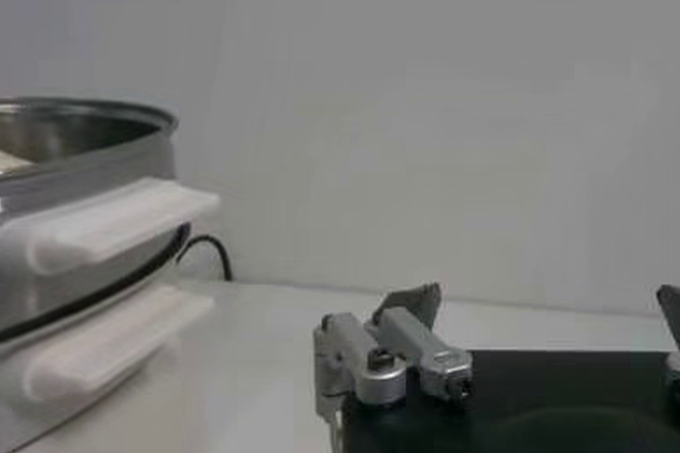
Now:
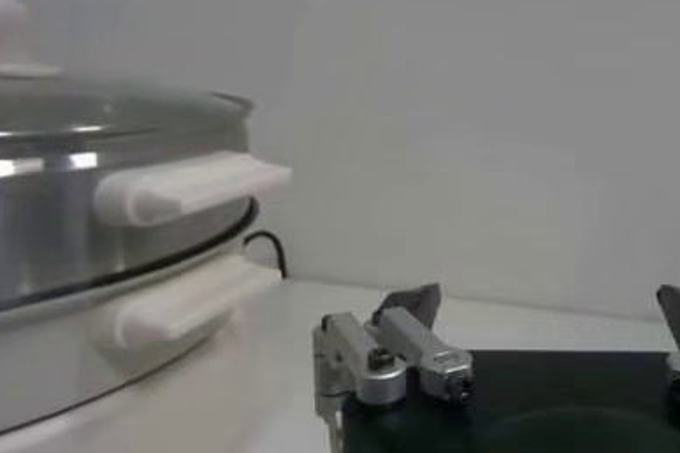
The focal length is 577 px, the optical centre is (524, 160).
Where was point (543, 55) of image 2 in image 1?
[491, 52]
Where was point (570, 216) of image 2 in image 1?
[522, 214]
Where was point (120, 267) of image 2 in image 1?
[28, 317]
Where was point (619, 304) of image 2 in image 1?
[573, 299]
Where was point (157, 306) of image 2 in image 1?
[73, 353]
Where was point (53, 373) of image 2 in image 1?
out of view
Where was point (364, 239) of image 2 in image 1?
[314, 241]
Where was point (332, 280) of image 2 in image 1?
[283, 282]
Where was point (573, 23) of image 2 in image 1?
[521, 19]
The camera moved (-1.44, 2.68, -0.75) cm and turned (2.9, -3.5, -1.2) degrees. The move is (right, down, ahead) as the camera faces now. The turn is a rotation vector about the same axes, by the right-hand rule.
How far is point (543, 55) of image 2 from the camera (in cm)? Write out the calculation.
Same point in image 1: (491, 52)
Lens distortion: small
Corrected for the turn = (491, 52) rotated by (-2.9, 3.5, 1.2) degrees = (528, 82)
Shift in y = 82 - 55 = 27 px
Pixels from centre = 82 - 160 = -78 px
Depth = (focal length · move down - pixels from centre · move ahead) / shift = (577 · 2.68 - (-78) · (-0.75)) / 27 = (1546.36 - 58.5) / 27 = 1487.86 / 27 = 55.1 cm
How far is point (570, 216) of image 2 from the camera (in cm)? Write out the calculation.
Same point in image 1: (522, 214)
Lens distortion: small
Corrected for the turn = (522, 214) rotated by (-2.9, 3.5, 1.2) degrees = (556, 244)
Shift in y = 244 - 216 = 28 px
Pixels from centre = 244 - 160 = 84 px
Depth = (focal length · move down - pixels from centre · move ahead) / shift = (577 · 2.68 - 84 · (-0.75)) / 28 = (1546.36 - (-63)) / 28 = 1609.36 / 28 = 57.5 cm
